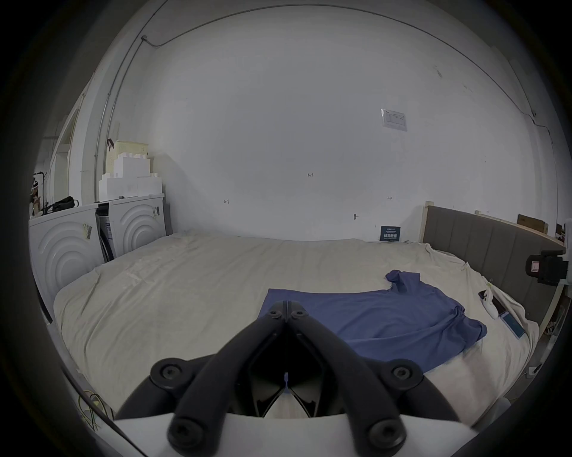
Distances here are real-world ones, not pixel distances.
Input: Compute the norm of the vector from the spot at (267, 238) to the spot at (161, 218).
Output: 94.4 cm
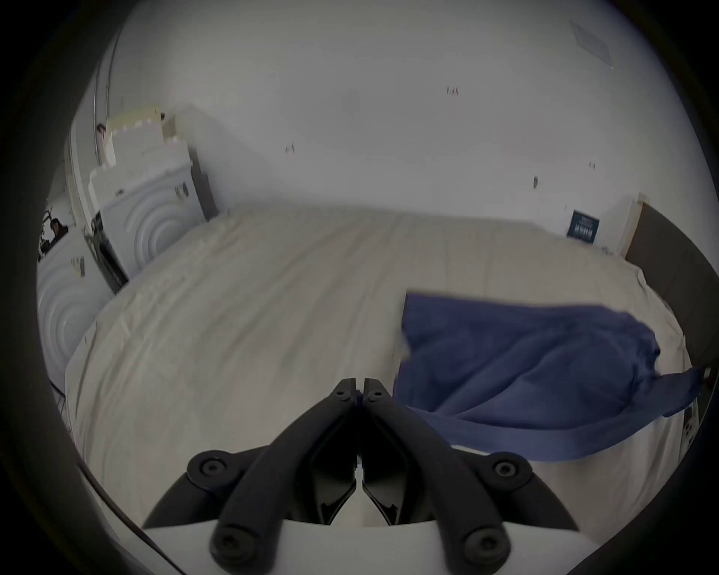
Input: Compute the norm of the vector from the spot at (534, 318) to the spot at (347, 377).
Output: 31.2 cm
